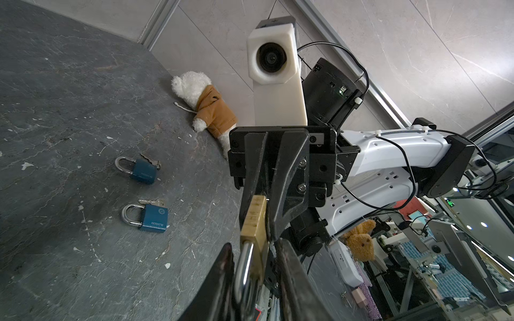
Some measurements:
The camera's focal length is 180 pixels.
hey, in this photo is the brass padlock at pixel (254, 222) on the left or right side of the blue padlock at pixel (143, 174)?
Options: right | left
right
If the blue padlock at pixel (143, 174) were pushed to the brass padlock at pixel (254, 222), would it move closer to the viewer or farther from the viewer?
Options: closer | farther
closer
